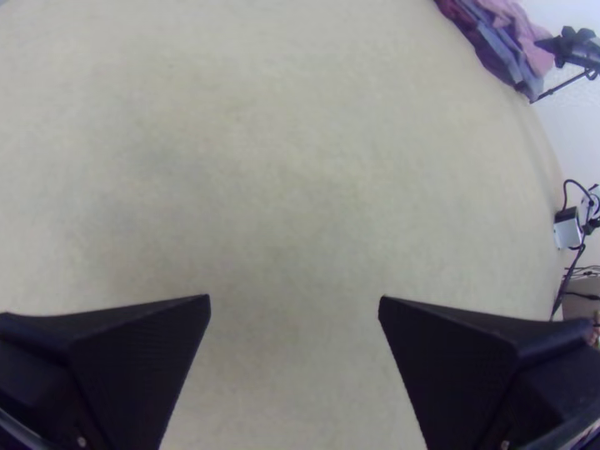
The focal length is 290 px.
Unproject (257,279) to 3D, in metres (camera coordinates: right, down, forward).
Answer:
(-0.026, 0.033, 0.171)

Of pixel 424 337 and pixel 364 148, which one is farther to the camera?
pixel 364 148

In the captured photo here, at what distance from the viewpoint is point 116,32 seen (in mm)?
164

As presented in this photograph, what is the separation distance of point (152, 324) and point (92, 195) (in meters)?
0.123

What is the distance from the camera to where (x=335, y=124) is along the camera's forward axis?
0.222 m

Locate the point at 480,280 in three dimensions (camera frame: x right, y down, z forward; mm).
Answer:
(192, 58, 259)

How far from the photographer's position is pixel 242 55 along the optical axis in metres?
0.204

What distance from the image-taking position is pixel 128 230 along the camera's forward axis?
0.146 meters

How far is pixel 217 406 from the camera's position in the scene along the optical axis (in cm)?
14.3

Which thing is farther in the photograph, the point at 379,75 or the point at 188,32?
the point at 379,75

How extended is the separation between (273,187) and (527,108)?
0.707 m

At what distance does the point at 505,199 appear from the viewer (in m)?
0.319

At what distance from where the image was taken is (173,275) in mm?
152

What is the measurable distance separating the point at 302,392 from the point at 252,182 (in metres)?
0.142

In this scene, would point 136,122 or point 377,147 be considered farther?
point 377,147

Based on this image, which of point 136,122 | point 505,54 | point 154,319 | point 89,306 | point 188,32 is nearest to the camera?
point 154,319

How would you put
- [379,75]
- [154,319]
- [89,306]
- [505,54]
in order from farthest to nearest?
[505,54] → [379,75] → [89,306] → [154,319]

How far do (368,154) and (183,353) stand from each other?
0.660 feet

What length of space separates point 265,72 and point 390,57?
169 millimetres

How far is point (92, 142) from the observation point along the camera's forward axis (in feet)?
0.477

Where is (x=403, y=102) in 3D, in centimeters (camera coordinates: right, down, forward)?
(10.9, -12.8, 26.8)

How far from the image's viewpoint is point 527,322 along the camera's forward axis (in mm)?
52

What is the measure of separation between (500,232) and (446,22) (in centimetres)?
43.3
